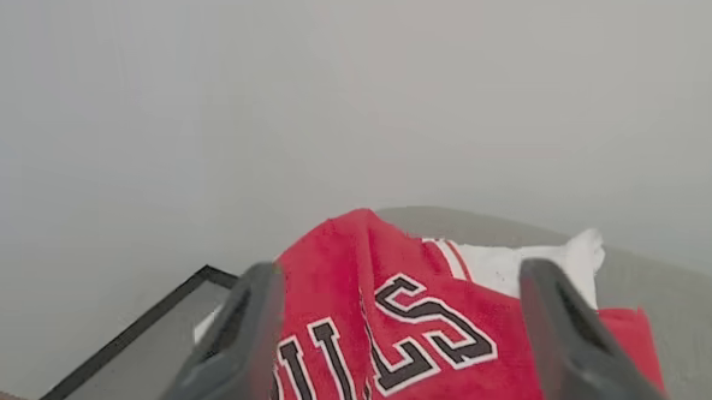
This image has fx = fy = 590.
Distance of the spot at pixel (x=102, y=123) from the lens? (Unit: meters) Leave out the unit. 0.696
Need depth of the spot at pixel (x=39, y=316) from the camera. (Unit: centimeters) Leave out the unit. 70.5
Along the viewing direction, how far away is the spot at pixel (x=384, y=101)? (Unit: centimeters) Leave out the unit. 63.7
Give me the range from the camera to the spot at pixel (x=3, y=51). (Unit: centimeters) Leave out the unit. 57.5
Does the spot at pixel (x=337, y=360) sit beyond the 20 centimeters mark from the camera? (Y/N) Y.
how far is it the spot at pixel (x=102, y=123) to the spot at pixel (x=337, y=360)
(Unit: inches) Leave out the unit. 20.2
